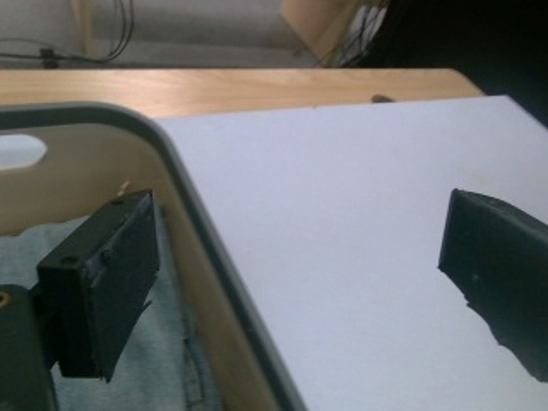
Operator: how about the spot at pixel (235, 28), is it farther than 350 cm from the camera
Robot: no
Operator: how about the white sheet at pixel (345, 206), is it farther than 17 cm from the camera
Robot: yes
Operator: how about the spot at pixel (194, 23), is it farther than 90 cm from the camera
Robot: yes
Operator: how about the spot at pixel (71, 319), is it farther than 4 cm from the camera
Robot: yes
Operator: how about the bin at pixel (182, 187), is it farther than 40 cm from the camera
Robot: no
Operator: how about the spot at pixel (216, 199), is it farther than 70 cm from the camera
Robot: no
